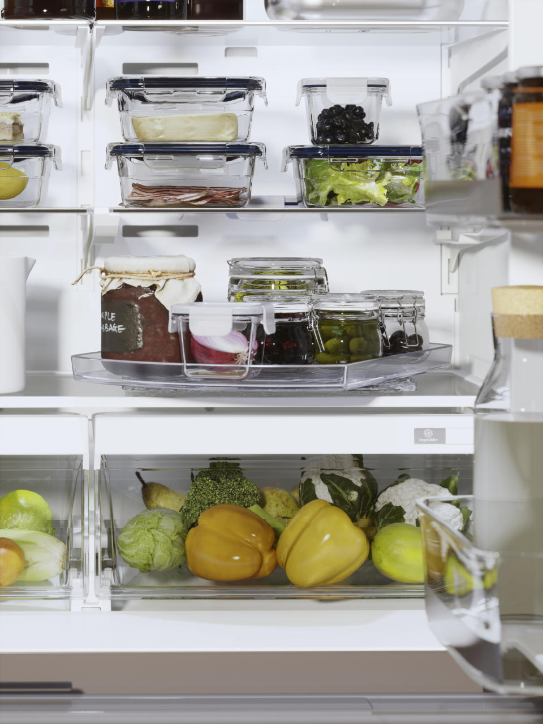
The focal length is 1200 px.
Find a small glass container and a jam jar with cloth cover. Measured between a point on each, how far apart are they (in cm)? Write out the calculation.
Small glass container: at (185, 173), depth: about 135.2 cm
Jam jar with cloth cover: at (144, 305), depth: about 129.5 cm
Difference across the image: about 15.6 cm
Depth difference = 135.2 - 129.5 = 5.7 cm
Distance = sqrt(difference across the image^2 + depth difference^2) = sqrt(15.6^2 + 5.7^2) = 16.6 cm
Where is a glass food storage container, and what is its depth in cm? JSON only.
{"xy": [185, 108], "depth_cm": 135.1}
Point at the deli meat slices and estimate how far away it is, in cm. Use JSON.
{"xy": [185, 194], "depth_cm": 135.5}
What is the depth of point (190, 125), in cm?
134.0
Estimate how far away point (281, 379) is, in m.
1.274
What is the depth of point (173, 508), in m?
1.371
